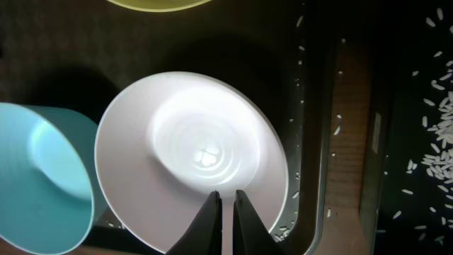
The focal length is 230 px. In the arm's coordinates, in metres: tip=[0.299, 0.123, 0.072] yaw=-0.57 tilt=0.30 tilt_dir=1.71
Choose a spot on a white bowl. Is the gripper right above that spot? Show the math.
White bowl: pixel (187, 142)
Spot straight below the gripper: (245, 153)
Error right in the picture ≈ -0.045 m
Error up in the picture ≈ 0.006 m
Picture right, in the arm's axes = (cos(yaw), sin(yaw)) = (cos(-0.57), sin(-0.57)) = (0.842, -0.540)
Picture up, in the arm's axes = (-sin(yaw), cos(yaw)) = (0.540, 0.842)
Move = error right * picture right + error up * picture up = -0.045 * (0.842, -0.540) + 0.006 * (0.540, 0.842) = (-0.035, 0.029) m
Goal = tip + move = (0.299, 0.123) + (-0.035, 0.029) = (0.264, 0.152) m
Distance to move = sqrt((-0.035)^2 + 0.029^2) = 0.045 m
Lined up (within 0.02 m)? 0.045 >= 0.02, so no
